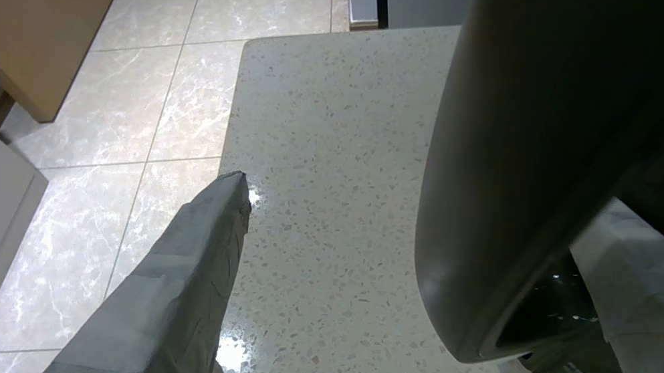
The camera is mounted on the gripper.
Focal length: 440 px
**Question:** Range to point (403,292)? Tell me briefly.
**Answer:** Approximately 0.232 m.

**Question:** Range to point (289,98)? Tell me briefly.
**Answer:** Approximately 0.331 m.

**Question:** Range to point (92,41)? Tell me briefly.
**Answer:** Approximately 1.936 m.

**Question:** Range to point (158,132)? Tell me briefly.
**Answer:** Approximately 1.570 m.

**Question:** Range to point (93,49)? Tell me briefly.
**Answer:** Approximately 1.914 m.

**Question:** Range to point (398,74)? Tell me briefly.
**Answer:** Approximately 0.329 m.

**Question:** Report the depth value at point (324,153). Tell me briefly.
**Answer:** Close to 0.294 m.

